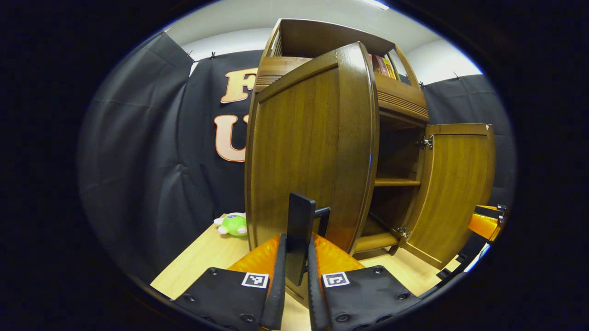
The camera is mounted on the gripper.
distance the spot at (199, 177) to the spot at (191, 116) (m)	0.372
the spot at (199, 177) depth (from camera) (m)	0.655
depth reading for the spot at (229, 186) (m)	0.630
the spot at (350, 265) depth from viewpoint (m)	0.068
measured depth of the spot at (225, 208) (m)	0.650
